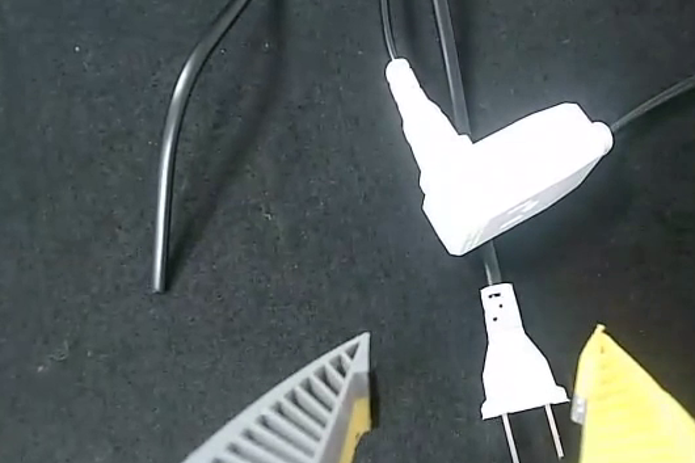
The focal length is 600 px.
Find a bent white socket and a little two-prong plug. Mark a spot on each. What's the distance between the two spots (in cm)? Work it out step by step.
Bent white socket: at (505, 182), depth ≈ 16.5 cm
Little two-prong plug: at (521, 375), depth ≈ 17.5 cm
Offset in the image plane ≈ 5.6 cm
Depth offset = 17.5 − 16.5 = 1.0 cm
Straight-line distance = √(offset in the image plane² + depth offset²) = √(5.6² + 1.0²) = 5.7 cm
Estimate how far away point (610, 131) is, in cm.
18.9
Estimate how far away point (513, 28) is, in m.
0.198
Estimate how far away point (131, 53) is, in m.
0.207
